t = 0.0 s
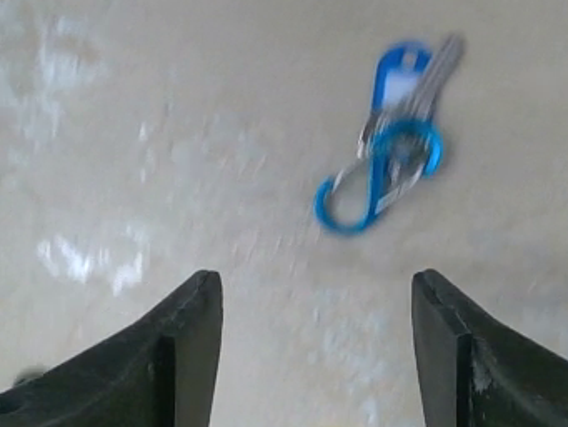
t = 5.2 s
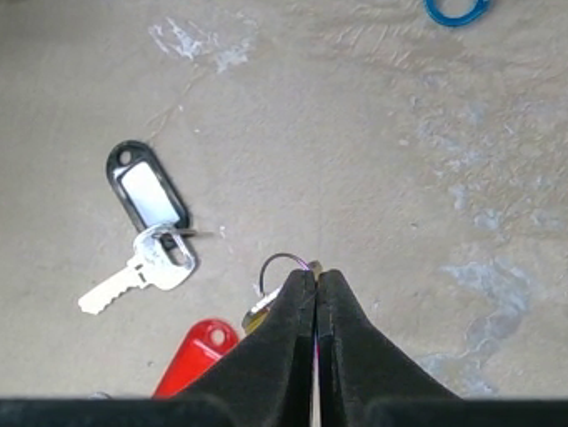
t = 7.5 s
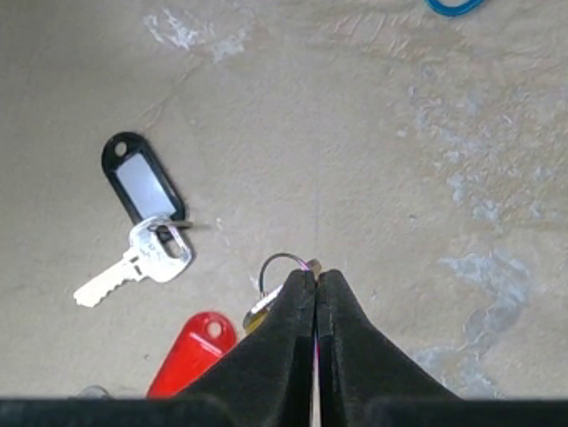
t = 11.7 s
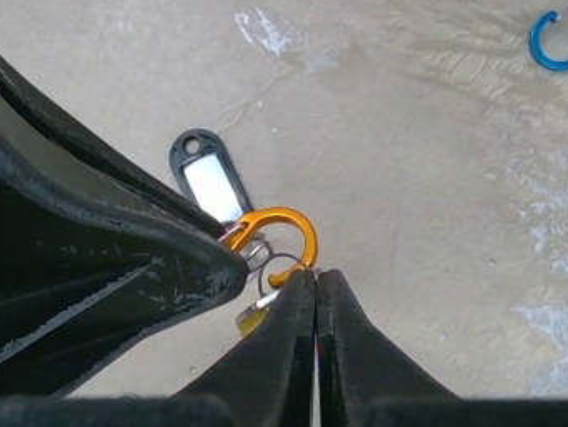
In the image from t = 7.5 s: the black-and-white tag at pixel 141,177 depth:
265 millimetres
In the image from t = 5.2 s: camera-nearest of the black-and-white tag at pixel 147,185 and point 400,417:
Point 400,417
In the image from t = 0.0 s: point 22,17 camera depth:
272 millimetres
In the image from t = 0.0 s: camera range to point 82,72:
265 millimetres
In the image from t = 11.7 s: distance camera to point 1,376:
120 millimetres
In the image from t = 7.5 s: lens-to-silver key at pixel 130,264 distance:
262 millimetres
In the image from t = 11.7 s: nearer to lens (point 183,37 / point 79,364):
Point 79,364
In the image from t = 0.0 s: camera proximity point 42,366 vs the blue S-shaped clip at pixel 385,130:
The blue S-shaped clip at pixel 385,130
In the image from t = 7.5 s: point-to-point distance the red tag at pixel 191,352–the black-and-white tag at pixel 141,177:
72 millimetres
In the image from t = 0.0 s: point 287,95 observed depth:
246 millimetres
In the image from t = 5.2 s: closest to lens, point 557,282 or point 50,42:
Point 557,282
